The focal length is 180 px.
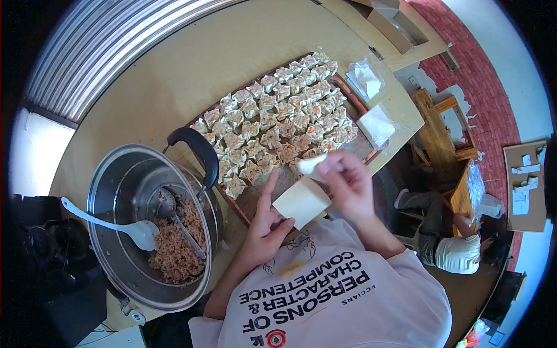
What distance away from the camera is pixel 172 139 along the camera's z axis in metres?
0.19

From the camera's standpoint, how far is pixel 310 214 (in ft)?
0.99

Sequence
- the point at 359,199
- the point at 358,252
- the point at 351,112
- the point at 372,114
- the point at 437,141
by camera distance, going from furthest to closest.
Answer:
the point at 437,141, the point at 351,112, the point at 372,114, the point at 358,252, the point at 359,199

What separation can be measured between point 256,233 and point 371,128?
1.001 feet

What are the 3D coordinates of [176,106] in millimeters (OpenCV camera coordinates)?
(-255, -168, 331)

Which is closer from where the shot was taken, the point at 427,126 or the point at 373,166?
the point at 373,166

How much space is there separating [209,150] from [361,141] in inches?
12.42

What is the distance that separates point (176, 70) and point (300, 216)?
1.579ft

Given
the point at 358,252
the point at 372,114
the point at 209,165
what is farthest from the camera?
the point at 372,114

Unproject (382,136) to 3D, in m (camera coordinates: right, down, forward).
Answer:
(0.218, -0.093, 0.352)

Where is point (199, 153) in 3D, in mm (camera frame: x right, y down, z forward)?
(-102, -30, 192)

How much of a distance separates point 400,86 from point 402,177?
4.553 ft

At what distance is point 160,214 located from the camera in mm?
309

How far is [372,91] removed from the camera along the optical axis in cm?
38.9

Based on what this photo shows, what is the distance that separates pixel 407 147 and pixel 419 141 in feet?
0.48

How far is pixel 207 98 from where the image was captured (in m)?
0.34

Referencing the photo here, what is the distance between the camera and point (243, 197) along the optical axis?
32.4 centimetres

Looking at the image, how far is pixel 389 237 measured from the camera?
288mm

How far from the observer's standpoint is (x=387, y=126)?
355 mm

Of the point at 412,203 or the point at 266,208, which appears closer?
the point at 266,208

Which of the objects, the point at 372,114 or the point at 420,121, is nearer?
the point at 372,114

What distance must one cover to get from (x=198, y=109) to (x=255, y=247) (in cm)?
30.2

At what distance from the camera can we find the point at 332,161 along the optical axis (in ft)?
0.78
